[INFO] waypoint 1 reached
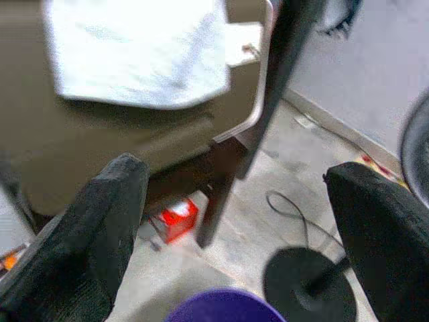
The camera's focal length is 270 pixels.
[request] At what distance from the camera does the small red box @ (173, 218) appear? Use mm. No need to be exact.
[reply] Approximately 801 millimetres
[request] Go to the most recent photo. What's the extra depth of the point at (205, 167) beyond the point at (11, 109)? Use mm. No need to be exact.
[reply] Approximately 300 millimetres
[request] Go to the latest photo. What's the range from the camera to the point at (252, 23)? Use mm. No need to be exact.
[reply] Approximately 372 millimetres
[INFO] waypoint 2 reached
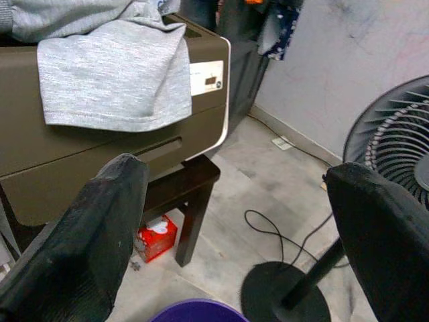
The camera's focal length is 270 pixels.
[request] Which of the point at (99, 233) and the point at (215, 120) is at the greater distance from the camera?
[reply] The point at (215, 120)
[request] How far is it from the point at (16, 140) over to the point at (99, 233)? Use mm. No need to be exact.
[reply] Approximately 272 millimetres
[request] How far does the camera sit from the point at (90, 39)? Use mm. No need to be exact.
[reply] Approximately 287 millimetres
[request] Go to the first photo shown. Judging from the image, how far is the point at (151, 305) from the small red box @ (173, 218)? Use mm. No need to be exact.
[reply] Approximately 240 millimetres
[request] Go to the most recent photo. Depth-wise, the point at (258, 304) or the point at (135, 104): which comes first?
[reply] The point at (135, 104)
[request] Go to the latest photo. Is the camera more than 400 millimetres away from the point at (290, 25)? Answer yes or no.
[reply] Yes
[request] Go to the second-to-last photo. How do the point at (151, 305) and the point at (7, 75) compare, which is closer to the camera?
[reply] The point at (7, 75)
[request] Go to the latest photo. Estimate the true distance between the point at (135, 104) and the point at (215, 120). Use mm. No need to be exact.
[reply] Approximately 207 millimetres
